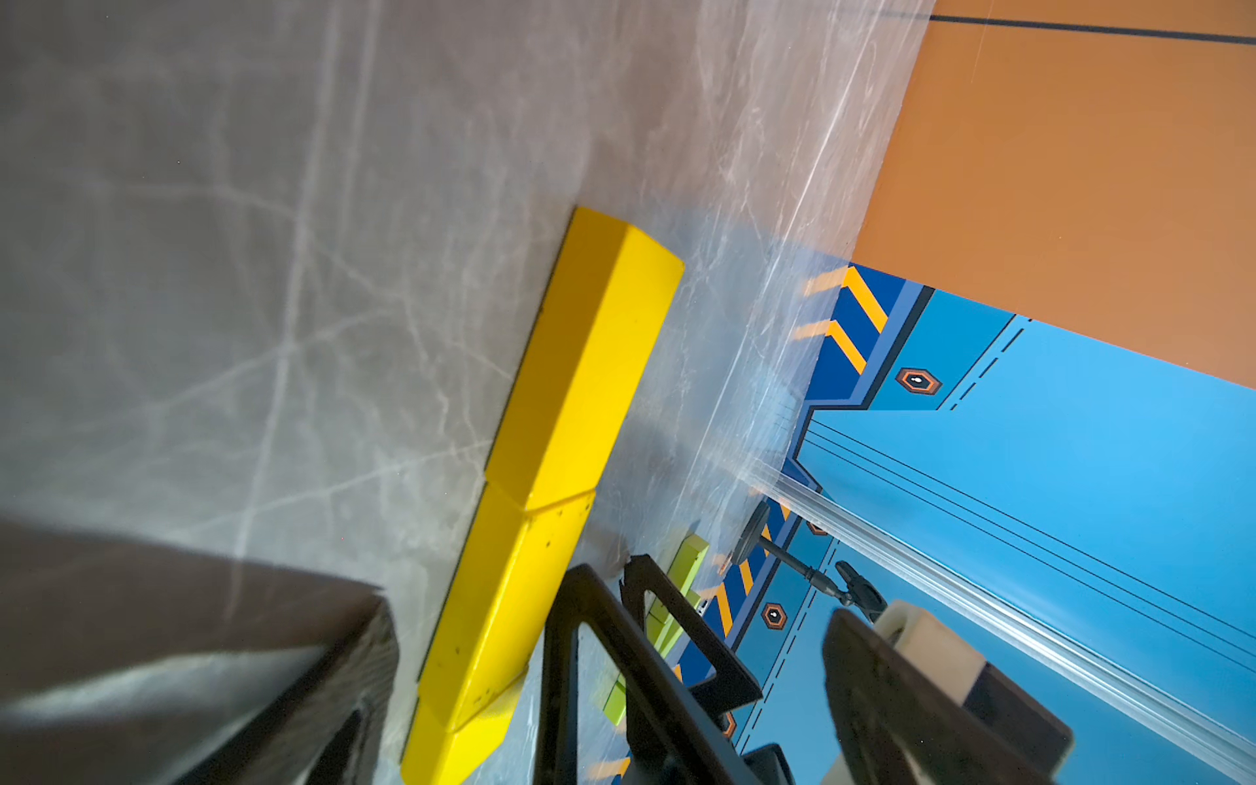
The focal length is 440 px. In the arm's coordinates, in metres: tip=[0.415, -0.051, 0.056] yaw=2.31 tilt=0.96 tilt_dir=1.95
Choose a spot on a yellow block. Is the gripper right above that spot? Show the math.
Yellow block: at (617, 273)
Going straight down, the gripper lands at: (532, 563)
Offset right in the image ≈ 0.033 m
Offset up in the image ≈ 0.057 m
Image right, in the arm's axes = (cos(yaw), sin(yaw)) = (cos(2.31), sin(2.31)) = (-0.674, 0.739)
Image up, in the arm's axes = (-sin(yaw), cos(yaw)) = (-0.739, -0.674)
Move = offset right × image right + offset up × image up = 0.033 × (-0.674, 0.739) + 0.057 × (-0.739, -0.674) = (-0.064, -0.014) m
New position = tip + move = (0.415, -0.051) + (-0.064, -0.014) = (0.351, -0.065) m
Distance to move = √((-0.064)² + (-0.014)²) = 0.066 m
Lined up (within 0.02 m)? 0.066 ≥ 0.02, so no
